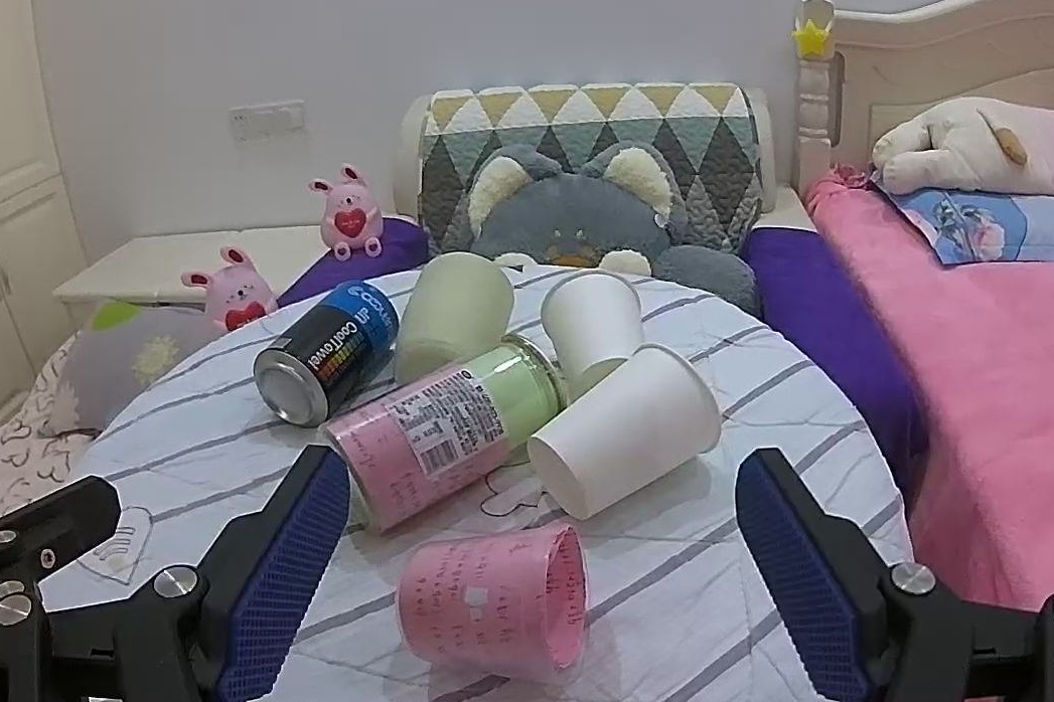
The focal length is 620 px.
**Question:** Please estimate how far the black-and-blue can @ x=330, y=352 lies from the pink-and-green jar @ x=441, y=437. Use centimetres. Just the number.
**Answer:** 13.0

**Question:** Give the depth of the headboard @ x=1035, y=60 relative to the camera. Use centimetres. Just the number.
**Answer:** 98.0

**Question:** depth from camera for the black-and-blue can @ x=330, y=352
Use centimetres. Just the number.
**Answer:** 39.7

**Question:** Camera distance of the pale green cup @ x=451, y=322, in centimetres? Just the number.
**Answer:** 40.9

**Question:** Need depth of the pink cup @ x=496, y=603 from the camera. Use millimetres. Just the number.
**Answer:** 208

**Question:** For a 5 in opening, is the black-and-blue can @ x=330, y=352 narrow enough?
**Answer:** yes

